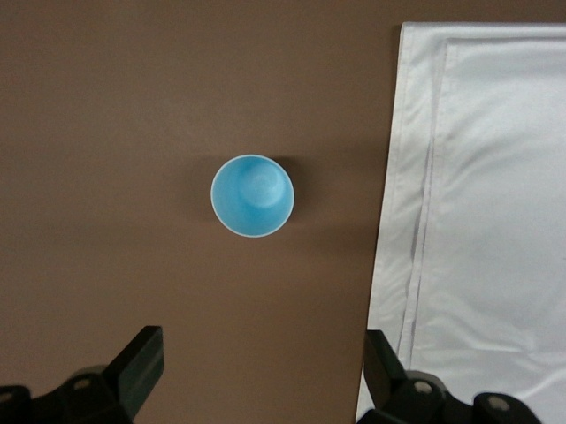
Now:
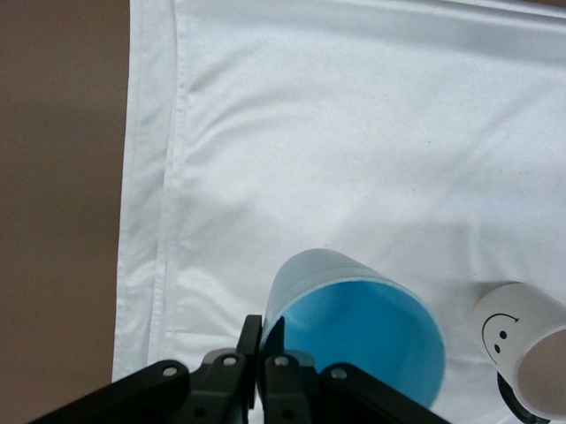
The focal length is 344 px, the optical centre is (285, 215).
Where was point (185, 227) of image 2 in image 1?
[436, 256]
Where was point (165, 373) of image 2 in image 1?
on the gripper
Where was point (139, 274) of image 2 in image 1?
[391, 302]
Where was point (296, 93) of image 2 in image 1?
[540, 130]
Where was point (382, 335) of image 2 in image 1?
out of view
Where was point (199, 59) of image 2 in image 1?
[455, 112]
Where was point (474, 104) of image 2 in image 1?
out of view
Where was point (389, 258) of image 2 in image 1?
out of view
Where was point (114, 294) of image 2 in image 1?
[366, 323]
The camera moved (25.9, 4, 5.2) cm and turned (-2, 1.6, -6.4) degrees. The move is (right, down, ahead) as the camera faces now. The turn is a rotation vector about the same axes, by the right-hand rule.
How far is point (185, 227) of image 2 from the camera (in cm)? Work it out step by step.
In image 1: (436, 256)
Lens distortion: small
With the camera's turn undone = (436, 256) rotated by (2, -1.6, 6.4) degrees = (419, 259)
Shift in x = 419 - 185 = 234 px
Pixels from centre = 419 - 285 = 134 px
Depth = (focal length * move right - pixels from centre * move ahead) / shift = (344 * 25.9 - 134 * 5.2) / 234 = (8909.6 - 696.8) / 234 = 8212.8 / 234 = 35.1 cm
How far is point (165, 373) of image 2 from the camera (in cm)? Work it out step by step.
In image 1: it moves with the camera, so can't triangulate
Estimated depth ~ 10.8 cm
